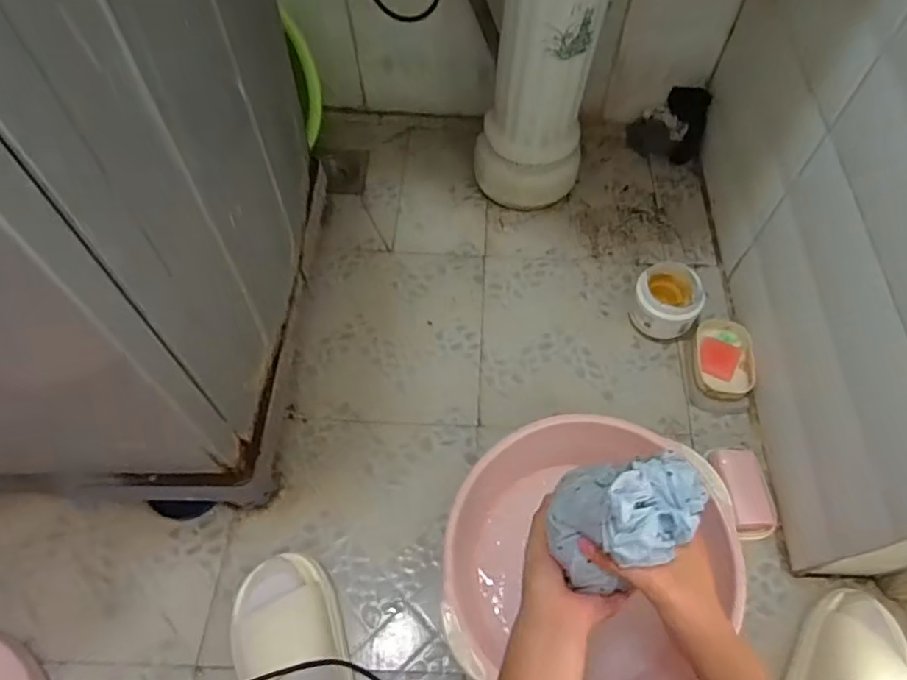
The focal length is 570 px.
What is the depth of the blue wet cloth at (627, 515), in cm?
43.0
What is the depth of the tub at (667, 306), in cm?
87.6
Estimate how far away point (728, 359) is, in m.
0.852
